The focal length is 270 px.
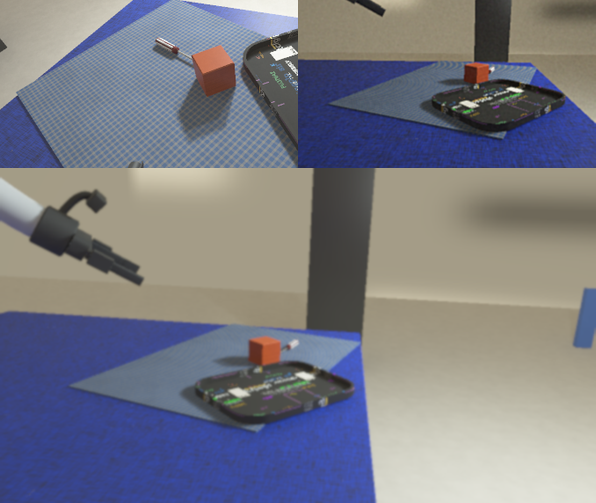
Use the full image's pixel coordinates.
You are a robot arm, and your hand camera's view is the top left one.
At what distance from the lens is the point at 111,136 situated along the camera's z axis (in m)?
0.41

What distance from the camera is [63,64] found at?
575mm

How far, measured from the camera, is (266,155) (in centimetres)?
31.8

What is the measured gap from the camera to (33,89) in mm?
544

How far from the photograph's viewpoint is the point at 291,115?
34.0cm

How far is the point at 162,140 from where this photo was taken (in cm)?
38.0

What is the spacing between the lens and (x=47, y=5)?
2.31m

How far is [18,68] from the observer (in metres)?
1.77
